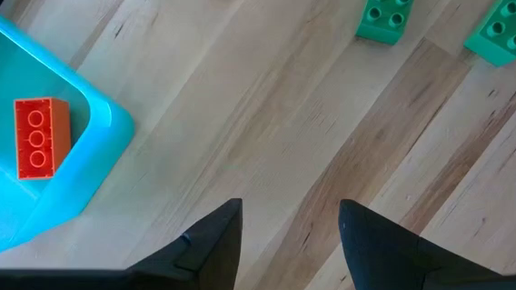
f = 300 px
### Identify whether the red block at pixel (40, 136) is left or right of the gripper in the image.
Left.

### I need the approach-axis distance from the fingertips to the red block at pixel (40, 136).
13.4 centimetres.

